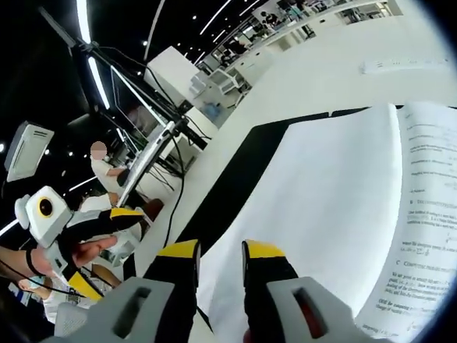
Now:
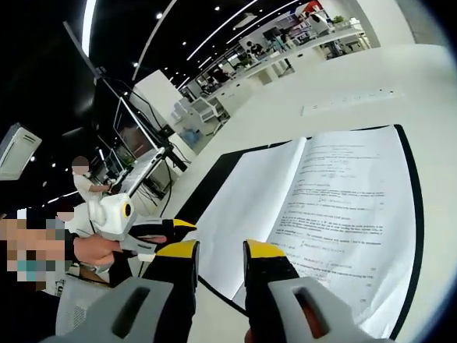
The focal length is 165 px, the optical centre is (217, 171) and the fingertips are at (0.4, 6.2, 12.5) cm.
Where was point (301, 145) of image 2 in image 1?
[393, 115]
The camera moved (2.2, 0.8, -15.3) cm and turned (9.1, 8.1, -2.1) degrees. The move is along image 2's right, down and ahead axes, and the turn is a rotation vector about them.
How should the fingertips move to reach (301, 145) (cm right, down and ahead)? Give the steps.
In image 1: (393, 115)
Lens distortion: too large to triangulate
Depth ≈ 27.8 cm
Right of the camera ≈ 15.6 cm
Down from the camera ≈ -4.8 cm
Offset = (right, down, depth) - fingertips = (15.6, -4.8, 27.8) - (0.4, 6.2, 12.5) = (15.2, -11.0, 15.3) cm
Between the fingers? no
